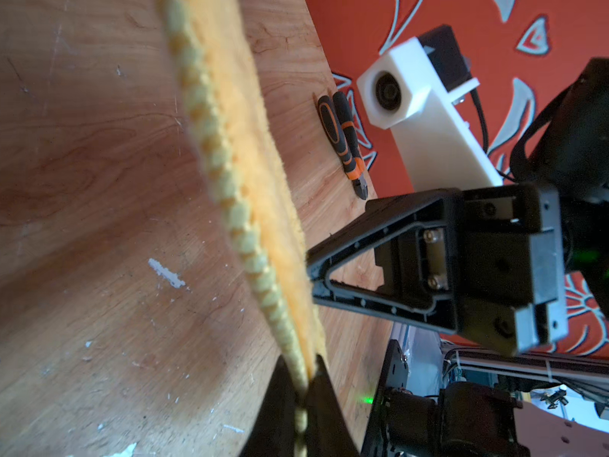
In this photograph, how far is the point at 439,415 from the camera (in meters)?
0.322

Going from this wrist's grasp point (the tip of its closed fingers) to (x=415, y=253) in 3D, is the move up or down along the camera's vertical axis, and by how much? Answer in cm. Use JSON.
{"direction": "up", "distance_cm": 3.6}

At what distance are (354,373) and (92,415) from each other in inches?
10.85

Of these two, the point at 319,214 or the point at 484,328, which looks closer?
the point at 484,328

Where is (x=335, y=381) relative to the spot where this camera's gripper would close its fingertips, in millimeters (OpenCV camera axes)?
(38, 114, 198)

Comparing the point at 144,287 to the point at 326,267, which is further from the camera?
the point at 144,287

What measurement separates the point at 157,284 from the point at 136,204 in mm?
47

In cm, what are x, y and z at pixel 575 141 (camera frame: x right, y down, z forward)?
(15.4, -4.7, 14.8)

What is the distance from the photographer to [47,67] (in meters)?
0.126

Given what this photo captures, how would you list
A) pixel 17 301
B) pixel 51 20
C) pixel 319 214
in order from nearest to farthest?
pixel 17 301, pixel 51 20, pixel 319 214

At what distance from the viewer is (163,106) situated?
173 mm

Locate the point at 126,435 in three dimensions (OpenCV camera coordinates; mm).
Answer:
(-94, 102, 135)

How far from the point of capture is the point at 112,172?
0.144 metres

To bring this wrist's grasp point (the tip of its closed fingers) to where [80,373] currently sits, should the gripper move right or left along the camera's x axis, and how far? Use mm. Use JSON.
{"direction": "left", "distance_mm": 106}

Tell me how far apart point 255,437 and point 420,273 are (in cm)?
11.0

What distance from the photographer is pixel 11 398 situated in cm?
10.5

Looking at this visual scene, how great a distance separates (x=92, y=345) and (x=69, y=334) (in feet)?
0.038

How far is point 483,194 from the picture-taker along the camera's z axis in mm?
130

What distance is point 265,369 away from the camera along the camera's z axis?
21.5 centimetres

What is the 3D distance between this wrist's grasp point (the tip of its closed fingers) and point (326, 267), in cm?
4.2

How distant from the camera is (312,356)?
8.3cm

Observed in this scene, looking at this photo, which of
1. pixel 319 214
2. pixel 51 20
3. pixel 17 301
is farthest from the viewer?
pixel 319 214

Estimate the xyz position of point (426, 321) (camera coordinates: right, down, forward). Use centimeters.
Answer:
(6.4, 4.6, 13.8)

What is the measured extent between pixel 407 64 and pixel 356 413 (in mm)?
342

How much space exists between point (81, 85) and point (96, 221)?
7.2cm

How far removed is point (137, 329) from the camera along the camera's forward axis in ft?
0.475

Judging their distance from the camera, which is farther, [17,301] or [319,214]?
[319,214]
